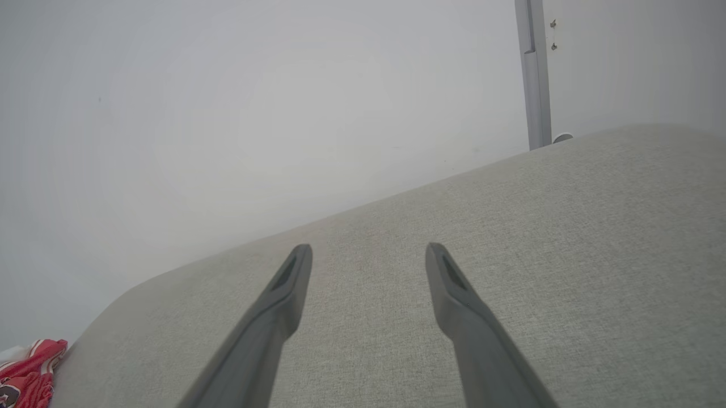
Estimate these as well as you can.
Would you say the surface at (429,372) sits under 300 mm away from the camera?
Yes.
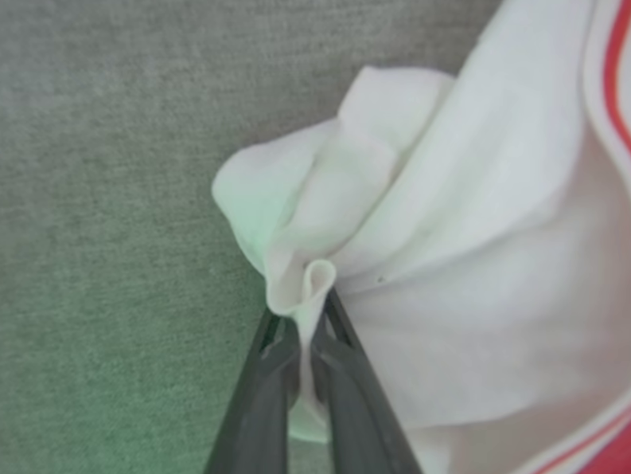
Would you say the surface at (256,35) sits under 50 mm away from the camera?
No.
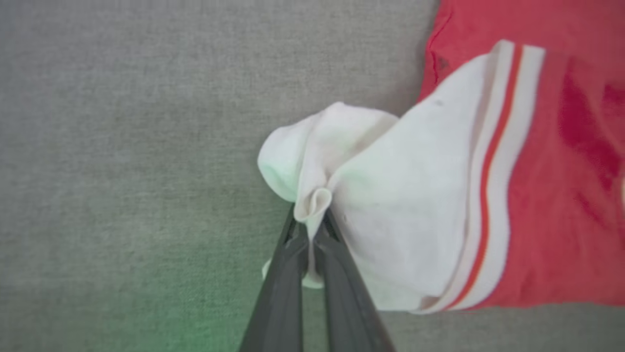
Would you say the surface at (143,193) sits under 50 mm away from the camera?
No.
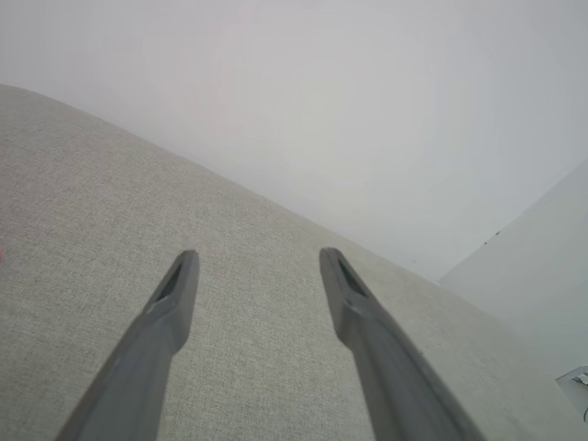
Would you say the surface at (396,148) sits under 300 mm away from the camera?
No.
